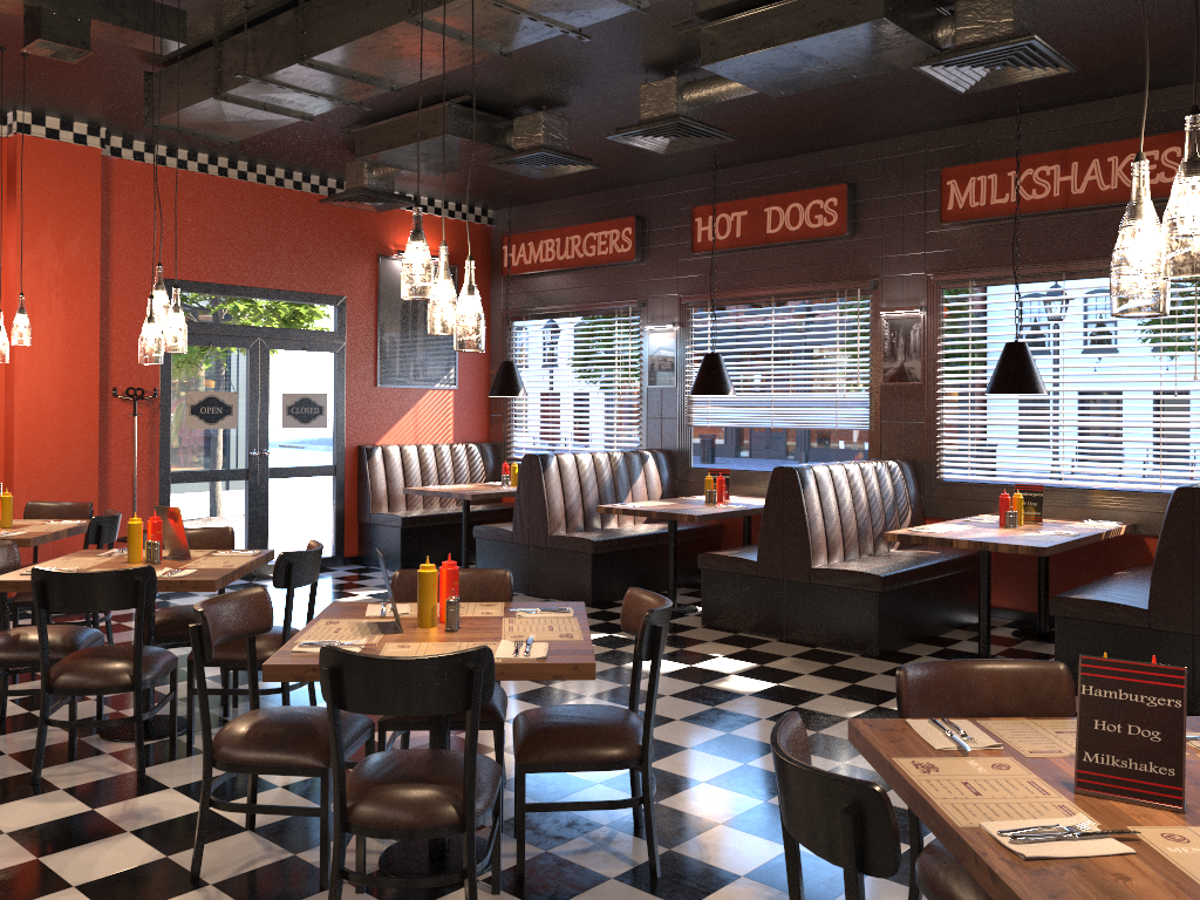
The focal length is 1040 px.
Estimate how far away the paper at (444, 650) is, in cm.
314.7
